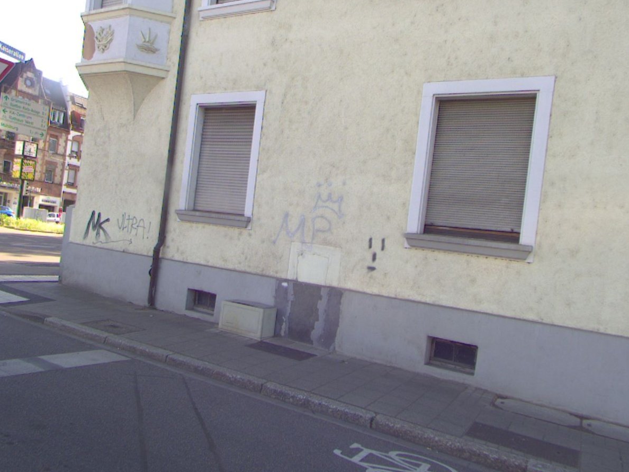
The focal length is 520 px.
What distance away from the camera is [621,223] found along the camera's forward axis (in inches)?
232

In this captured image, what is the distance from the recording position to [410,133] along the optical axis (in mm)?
6996

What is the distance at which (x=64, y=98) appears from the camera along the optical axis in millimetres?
66806

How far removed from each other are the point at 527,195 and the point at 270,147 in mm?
3701

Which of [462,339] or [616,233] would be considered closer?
[616,233]

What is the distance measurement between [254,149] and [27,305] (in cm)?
435

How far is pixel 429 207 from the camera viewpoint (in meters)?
6.98

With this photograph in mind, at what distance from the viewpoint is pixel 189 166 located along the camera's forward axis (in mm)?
8774

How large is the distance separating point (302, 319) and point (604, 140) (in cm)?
426

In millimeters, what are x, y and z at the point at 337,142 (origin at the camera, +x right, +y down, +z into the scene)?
(318, -1270, 7488)

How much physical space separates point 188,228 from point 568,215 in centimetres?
563

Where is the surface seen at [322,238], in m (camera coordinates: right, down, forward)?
(0.11, 0.04, 7.51)

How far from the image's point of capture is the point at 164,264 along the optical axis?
28.9 ft

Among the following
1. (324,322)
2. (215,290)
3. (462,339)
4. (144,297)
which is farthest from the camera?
(144,297)

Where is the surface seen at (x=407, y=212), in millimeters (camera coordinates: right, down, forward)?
(1215, -299, 6962)

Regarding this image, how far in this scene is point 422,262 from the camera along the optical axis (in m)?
6.85

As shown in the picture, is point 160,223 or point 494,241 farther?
point 160,223

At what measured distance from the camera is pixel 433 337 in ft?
21.9

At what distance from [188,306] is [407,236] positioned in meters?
3.89

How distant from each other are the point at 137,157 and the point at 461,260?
597 centimetres

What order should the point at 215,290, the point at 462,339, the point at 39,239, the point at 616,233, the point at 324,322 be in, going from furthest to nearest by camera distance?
1. the point at 39,239
2. the point at 215,290
3. the point at 324,322
4. the point at 462,339
5. the point at 616,233

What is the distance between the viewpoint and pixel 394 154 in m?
7.08
